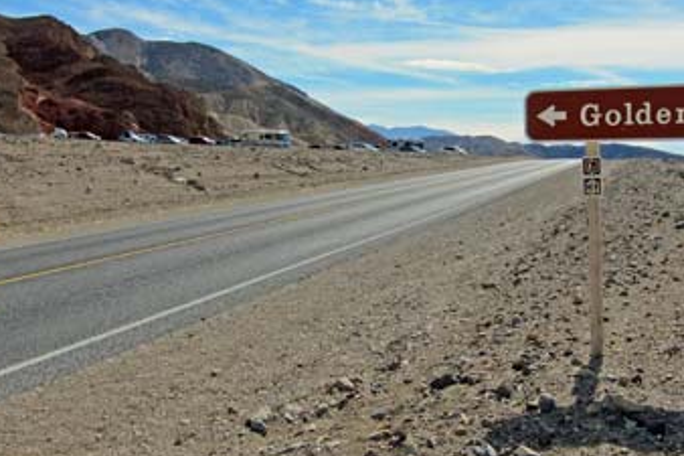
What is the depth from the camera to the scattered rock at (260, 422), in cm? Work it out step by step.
Edges: (261, 407), (261, 435)
Physical size across the line of sight: about 19.5 cm
Apparent size = 435 - 407 = 28 px
Focal length: about 830 px
Distance from the camera = focal length * physical size / apparent size = 830 * 19.5 / 28 = 578.0 cm
